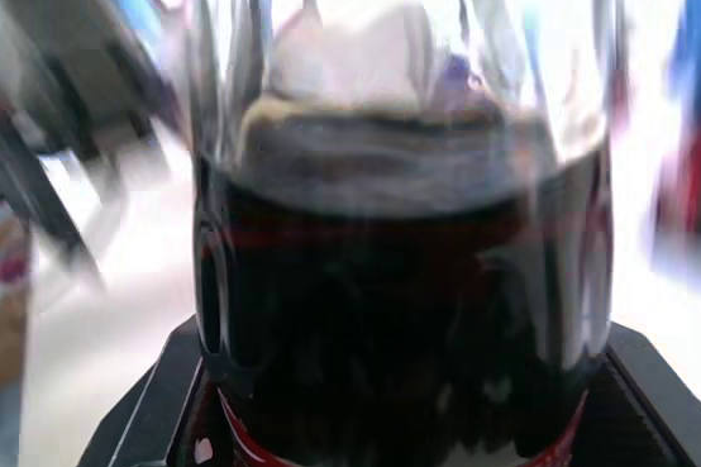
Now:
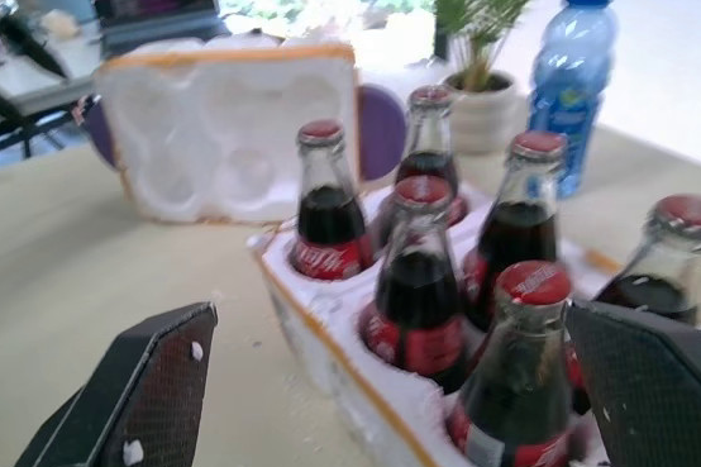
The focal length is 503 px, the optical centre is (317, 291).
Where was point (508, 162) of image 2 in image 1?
out of view
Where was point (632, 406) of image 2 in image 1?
on the gripper
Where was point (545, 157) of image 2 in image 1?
out of view
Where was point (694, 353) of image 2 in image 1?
on the gripper
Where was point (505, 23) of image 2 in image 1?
out of view
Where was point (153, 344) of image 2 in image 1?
on the gripper
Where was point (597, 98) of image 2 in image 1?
out of view
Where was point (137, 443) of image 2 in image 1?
on the gripper
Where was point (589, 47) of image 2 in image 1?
out of view
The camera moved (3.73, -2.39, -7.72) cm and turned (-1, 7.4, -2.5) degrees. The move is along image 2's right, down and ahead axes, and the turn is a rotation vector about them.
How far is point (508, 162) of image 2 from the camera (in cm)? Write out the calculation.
Match in image 1: out of view, so can't triangulate
Depth ≈ 26.8 cm
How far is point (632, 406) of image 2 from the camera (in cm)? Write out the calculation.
Match in image 1: it moves with the camera, so can't triangulate
Depth ≈ 7.8 cm
